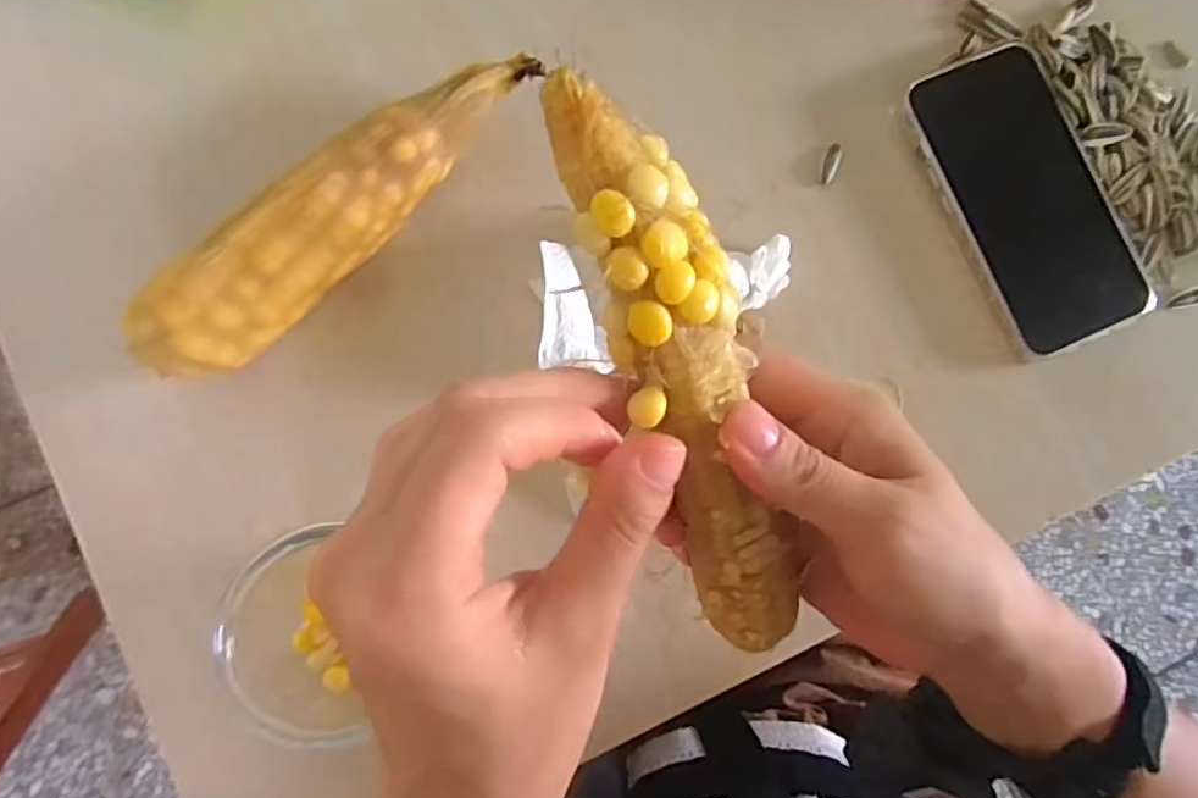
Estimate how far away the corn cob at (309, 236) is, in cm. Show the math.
Edge pixels: (144, 366), (533, 58)
Physical span across the view ≈ 21.1 cm
Apparent span = √((533 - 144)² + (366 - 58)²) = 496 px
Focal length ≈ 710 px
Distance from the camera = focal length × physical span / apparent span = 710 × 21.1 / 496 = 30.2 cm
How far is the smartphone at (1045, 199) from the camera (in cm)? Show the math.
Edge pixels: (957, 61), (1097, 337)
Physical span across the view ≈ 14.8 cm
Apparent span = √((1097 - 957)² + (337 - 61)²) = 309 px
Distance from the camera = focal length × physical span / apparent span = 710 × 14.8 / 309 = 34.0 cm
